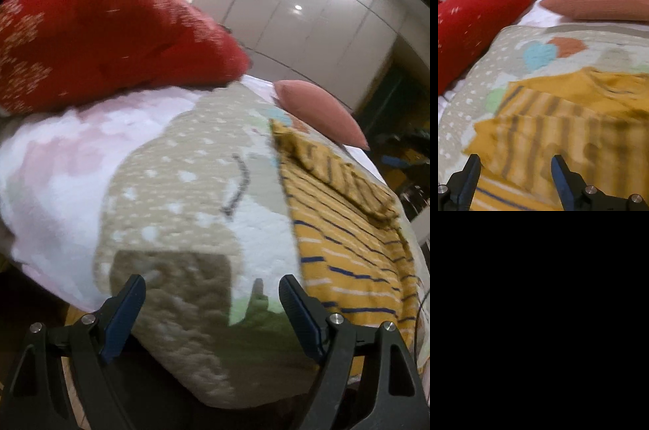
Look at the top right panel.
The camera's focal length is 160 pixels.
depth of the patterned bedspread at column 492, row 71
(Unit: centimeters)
around 40.2 cm
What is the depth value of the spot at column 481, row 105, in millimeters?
around 339 mm
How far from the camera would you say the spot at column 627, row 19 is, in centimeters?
around 38.9 cm
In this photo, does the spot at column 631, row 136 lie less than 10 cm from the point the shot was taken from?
nope
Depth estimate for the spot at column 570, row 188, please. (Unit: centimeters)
around 7.9 cm
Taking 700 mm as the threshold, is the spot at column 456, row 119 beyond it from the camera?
nope
